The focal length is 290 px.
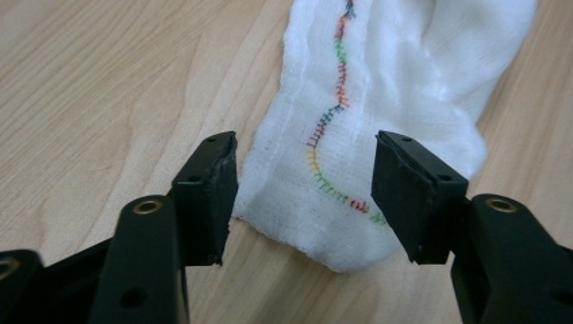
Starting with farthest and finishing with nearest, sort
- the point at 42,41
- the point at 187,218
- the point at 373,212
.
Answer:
the point at 42,41, the point at 373,212, the point at 187,218

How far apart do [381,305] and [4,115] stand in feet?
0.62

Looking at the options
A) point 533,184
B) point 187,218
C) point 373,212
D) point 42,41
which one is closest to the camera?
point 187,218

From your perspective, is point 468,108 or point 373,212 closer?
point 373,212

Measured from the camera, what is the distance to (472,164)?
12.7 cm

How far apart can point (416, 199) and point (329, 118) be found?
0.230 feet

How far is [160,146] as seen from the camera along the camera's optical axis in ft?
0.44

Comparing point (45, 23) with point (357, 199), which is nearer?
point (357, 199)

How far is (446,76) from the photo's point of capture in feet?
0.48

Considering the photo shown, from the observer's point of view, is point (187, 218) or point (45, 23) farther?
point (45, 23)

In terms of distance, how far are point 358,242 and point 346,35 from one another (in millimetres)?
106

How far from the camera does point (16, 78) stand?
0.474 ft

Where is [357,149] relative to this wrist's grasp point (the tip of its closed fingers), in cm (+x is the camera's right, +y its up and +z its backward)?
(2.1, 0.8, -1.4)

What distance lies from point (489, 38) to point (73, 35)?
0.22 metres

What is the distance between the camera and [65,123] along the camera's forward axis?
13.7cm

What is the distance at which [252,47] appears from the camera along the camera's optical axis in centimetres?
15.5

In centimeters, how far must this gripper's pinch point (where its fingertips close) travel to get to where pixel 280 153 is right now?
2.5

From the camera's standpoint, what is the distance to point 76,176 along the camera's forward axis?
12.8 cm

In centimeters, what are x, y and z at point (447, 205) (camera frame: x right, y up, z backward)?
(4.0, -1.1, -7.2)

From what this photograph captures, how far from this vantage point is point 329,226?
112 mm

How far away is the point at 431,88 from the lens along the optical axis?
14.5cm

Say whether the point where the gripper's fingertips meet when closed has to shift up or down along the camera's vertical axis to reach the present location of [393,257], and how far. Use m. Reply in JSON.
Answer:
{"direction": "down", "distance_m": 0.037}

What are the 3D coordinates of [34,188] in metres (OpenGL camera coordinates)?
(-0.109, -0.011, -0.125)

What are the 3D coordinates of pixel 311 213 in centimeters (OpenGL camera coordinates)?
(0.9, -2.0, -11.2)

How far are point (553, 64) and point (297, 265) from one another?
17.3cm

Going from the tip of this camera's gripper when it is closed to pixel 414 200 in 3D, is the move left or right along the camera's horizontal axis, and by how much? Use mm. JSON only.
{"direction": "right", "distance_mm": 24}

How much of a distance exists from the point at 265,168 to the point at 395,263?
67mm
